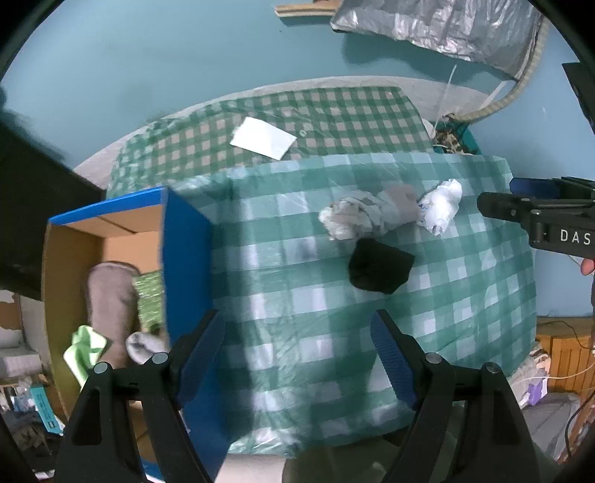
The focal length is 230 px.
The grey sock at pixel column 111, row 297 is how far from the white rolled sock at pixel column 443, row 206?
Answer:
44.2 centimetres
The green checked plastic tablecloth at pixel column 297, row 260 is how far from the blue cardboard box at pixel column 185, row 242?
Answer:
12.8 centimetres
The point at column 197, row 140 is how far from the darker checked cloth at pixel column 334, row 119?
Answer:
48.5 centimetres
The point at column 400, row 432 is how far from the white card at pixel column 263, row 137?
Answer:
79.3 centimetres
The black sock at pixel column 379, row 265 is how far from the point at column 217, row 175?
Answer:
23.3 centimetres
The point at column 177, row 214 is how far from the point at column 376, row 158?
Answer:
26.2 centimetres
